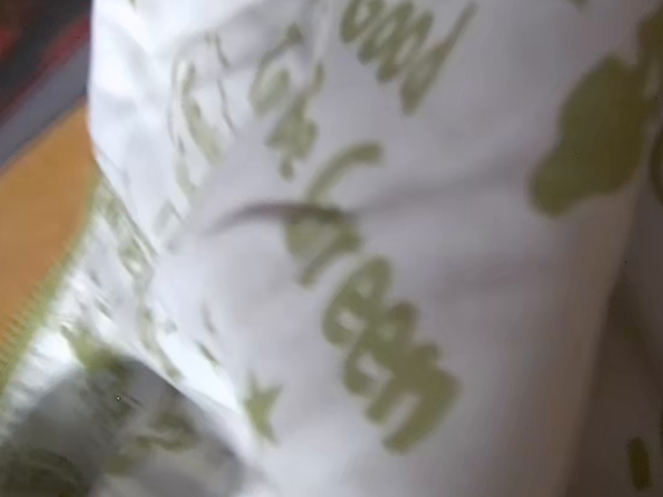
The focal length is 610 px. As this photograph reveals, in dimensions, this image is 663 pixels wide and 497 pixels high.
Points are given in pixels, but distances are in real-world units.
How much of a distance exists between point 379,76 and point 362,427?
0.145 feet

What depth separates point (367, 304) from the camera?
79 millimetres

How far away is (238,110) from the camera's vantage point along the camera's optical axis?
0.13 m

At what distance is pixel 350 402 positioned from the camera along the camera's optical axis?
7.9 centimetres

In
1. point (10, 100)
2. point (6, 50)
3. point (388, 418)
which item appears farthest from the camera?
point (10, 100)

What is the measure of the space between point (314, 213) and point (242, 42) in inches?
2.27

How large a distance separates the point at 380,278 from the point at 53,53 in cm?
25.2

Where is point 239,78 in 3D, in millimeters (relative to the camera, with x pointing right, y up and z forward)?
(-17, 30, 132)

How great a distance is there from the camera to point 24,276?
302 millimetres

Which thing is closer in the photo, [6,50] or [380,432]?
[380,432]

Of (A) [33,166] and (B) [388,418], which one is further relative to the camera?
(A) [33,166]

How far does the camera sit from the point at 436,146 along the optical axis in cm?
7.7

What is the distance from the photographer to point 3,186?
32.2cm

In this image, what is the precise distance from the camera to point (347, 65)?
0.09m

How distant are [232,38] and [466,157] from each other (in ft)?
0.25

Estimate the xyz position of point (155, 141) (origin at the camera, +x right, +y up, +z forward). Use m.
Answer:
(-0.040, 0.022, 0.158)

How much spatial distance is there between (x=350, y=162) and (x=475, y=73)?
20mm

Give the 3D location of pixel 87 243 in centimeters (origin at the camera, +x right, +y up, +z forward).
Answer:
(-6.7, 0.0, 18.7)

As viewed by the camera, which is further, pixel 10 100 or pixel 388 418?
pixel 10 100

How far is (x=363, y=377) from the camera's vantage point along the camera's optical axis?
3.08 inches

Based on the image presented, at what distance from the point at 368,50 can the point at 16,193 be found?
0.26m

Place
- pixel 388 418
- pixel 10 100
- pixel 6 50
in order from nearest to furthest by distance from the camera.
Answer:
pixel 388 418 → pixel 6 50 → pixel 10 100

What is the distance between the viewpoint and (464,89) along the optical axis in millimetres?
76
